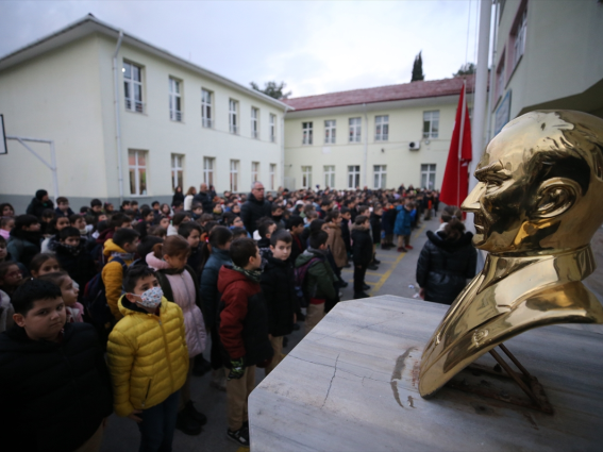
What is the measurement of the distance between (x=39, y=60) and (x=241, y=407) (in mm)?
16127

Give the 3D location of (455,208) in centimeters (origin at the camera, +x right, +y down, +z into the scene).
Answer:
(315, -35, 656)

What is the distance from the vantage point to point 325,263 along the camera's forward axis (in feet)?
12.1

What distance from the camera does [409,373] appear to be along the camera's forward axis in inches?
55.4

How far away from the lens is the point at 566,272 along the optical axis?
43.5 inches

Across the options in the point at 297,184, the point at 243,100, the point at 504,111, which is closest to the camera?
the point at 504,111

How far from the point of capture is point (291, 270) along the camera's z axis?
10.2ft

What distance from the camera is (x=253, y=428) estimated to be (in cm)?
111

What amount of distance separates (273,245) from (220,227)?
0.64 metres

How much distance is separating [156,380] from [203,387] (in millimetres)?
1289

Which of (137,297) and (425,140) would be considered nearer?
(137,297)

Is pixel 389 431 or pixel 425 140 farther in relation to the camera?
pixel 425 140

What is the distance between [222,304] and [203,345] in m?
0.65

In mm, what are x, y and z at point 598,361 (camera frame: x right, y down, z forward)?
(1377, 628, 1510)

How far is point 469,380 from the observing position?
4.51 ft

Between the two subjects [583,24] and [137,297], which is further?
[583,24]

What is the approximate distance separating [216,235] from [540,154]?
2722 millimetres

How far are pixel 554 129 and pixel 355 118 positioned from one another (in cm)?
2344

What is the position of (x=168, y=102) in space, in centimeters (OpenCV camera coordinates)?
(-580, -537, 1352)

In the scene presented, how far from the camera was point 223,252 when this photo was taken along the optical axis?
10.5ft

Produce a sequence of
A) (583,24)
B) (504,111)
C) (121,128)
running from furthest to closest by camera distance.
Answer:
(121,128) → (504,111) → (583,24)

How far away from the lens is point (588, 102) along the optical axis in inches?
156

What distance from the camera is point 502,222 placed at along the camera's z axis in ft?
3.87
